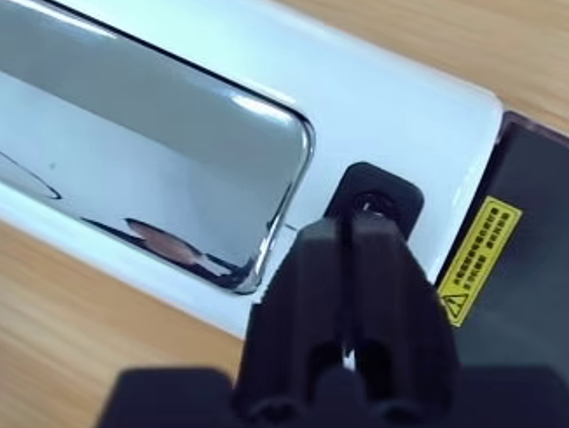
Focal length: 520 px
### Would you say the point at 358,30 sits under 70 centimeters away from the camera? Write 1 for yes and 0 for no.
1

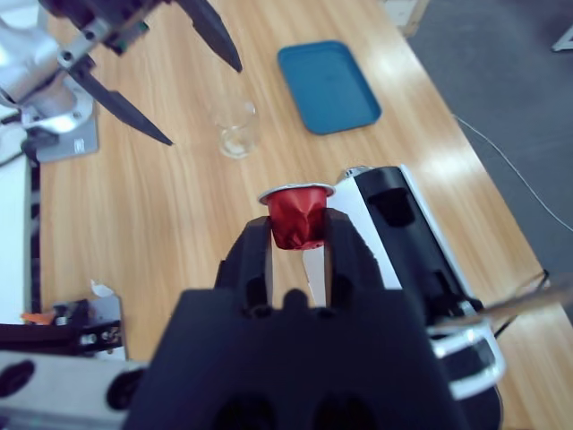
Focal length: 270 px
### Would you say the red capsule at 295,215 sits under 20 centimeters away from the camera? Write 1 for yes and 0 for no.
1

